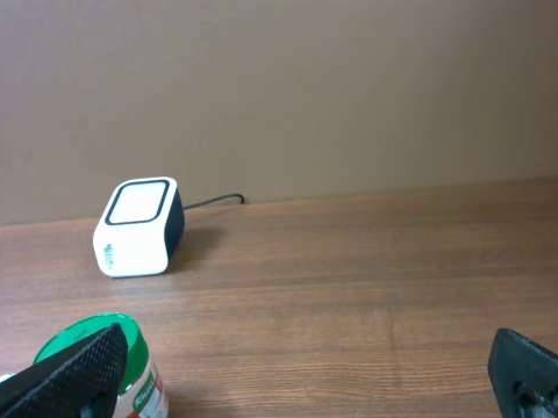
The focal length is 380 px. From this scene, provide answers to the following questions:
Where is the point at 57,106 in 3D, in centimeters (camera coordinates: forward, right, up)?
(60.1, -33.8, 15.8)

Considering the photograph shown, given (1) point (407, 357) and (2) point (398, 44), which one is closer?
(1) point (407, 357)

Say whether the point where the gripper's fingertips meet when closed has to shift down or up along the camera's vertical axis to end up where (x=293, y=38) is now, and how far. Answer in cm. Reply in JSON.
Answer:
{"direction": "up", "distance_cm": 27.4}

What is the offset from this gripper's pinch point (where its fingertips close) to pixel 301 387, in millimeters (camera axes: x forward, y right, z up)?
(208, 11, -109)

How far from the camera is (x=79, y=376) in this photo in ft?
0.259

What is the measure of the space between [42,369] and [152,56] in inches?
22.06

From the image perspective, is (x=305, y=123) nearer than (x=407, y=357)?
No

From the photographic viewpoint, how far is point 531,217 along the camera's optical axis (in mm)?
487

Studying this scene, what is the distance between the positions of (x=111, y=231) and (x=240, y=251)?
160 mm

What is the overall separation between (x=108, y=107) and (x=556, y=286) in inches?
25.03

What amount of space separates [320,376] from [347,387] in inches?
0.95

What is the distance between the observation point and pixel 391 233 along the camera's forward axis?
1.639ft

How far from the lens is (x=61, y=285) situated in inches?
19.67

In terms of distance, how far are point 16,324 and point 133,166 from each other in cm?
28.7

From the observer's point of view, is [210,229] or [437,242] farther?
[210,229]

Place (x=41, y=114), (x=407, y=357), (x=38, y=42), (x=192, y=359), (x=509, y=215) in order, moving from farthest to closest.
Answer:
(x=41, y=114) > (x=38, y=42) > (x=509, y=215) > (x=192, y=359) > (x=407, y=357)

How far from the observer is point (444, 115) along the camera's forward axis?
560 millimetres

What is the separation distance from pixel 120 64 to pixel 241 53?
17.8cm

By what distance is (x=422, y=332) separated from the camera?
33.3cm

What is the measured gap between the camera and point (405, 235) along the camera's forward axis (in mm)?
492

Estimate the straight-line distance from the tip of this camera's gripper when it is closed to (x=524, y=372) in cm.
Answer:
4.9

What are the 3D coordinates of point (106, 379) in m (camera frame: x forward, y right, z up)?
(0.089, -0.039, -0.039)

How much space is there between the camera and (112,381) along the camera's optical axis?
92mm

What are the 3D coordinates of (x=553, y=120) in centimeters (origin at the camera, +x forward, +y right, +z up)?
(54.9, 42.7, 13.8)

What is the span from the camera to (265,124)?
589 millimetres

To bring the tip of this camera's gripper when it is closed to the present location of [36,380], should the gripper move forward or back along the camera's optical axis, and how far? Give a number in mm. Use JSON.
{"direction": "back", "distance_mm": 26}

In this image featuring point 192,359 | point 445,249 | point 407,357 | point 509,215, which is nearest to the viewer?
point 407,357
